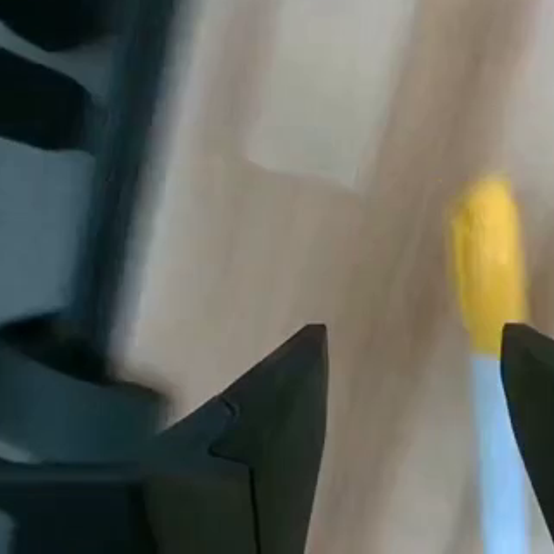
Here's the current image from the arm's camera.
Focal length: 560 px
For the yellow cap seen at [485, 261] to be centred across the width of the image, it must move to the left.
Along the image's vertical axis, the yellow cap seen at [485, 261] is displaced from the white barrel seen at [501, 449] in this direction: up.
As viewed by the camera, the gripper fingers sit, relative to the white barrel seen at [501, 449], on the left.
